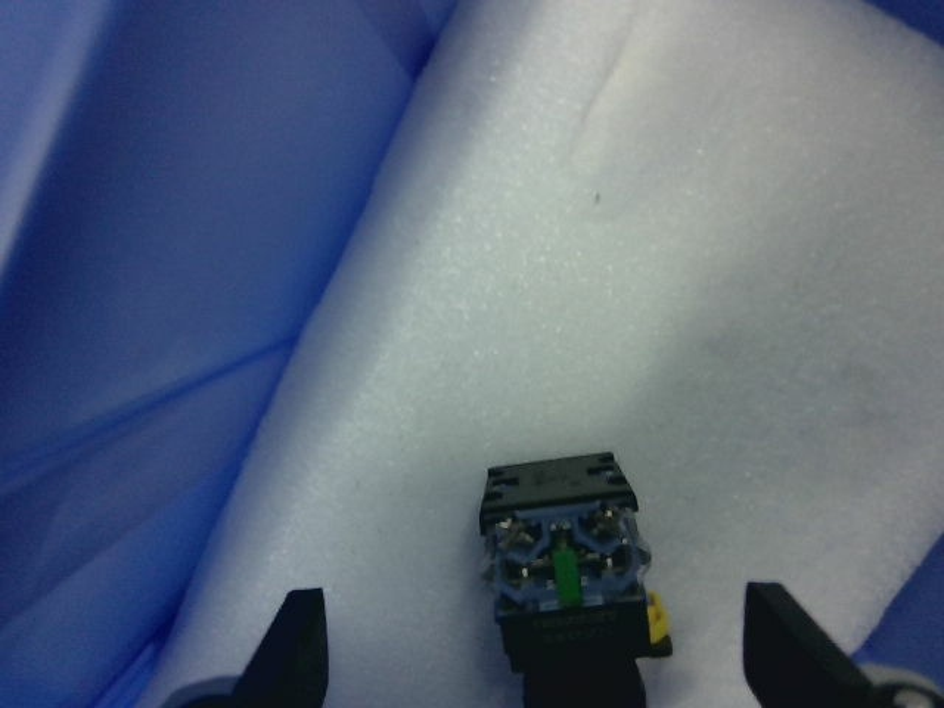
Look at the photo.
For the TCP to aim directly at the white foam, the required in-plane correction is 0.030 m right and 0.084 m up.
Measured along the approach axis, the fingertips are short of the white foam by 0.015 m.
